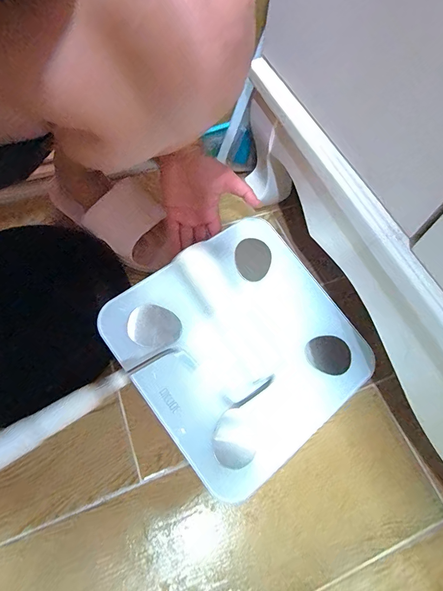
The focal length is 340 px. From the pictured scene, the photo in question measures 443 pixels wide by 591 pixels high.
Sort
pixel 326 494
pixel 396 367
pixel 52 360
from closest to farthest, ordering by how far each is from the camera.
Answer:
pixel 396 367 → pixel 326 494 → pixel 52 360

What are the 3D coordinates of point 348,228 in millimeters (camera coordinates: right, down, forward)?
(123, -65, 332)

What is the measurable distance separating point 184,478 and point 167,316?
17.8cm

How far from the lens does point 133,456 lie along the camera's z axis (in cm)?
38.1

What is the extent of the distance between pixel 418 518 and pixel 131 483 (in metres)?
0.310

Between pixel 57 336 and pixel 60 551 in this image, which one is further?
pixel 57 336

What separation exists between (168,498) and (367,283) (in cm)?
30.5

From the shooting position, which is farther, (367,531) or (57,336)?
(57,336)

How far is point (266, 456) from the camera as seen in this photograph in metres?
0.375

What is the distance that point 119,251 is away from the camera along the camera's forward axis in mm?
482

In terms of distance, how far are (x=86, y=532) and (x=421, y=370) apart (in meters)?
0.361

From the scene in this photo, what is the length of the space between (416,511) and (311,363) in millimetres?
186

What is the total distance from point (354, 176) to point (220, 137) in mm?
277

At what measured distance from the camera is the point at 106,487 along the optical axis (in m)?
0.365

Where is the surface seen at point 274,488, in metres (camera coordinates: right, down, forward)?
(0.058, 0.210, 0.371)

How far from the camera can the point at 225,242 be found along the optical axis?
0.424m

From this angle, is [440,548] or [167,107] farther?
[440,548]

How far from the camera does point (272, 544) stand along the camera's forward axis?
1.142 ft

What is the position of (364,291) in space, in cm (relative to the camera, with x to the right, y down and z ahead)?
(14.4, -0.4, 34.3)

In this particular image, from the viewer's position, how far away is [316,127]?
1.113 feet

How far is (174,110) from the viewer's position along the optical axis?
20.7 centimetres

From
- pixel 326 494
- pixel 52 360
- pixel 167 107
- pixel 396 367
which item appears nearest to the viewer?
pixel 167 107

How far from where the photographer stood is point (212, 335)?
0.395 meters
